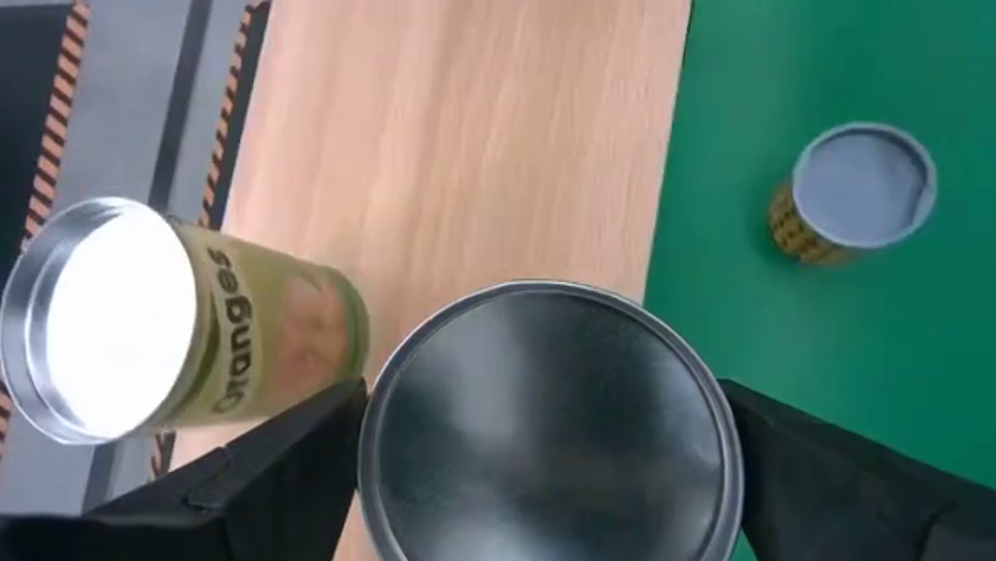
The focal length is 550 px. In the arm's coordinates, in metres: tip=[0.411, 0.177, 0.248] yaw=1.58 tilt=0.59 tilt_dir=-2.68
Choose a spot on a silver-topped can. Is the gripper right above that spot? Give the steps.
Silver-topped can: pixel (550, 440)
Going straight down, the gripper lands at: (538, 402)
Gap right in the image ≈ 0.005 m
Gap up in the image ≈ -0.006 m
Image right, in the arm's axes = (cos(yaw), sin(yaw)) = (cos(1.58), sin(1.58)) = (-0.009, 1.000)
Image up, in the arm's axes = (-sin(yaw), cos(yaw)) = (-1.000, -0.009)
Move = gap right * image right + gap up * image up = 0.005 * (-0.009, 1.000) + (-0.006) * (-1.000, -0.009) = (0.006, 0.005) m
New position = tip + move = (0.411, 0.177) + (0.006, 0.005) = (0.417, 0.182) m
Length of the move = sqrt(0.006^2 + 0.005^2) = 0.008 m
Lined up (within 0.02 m)? 0.008 < 0.02, so yes
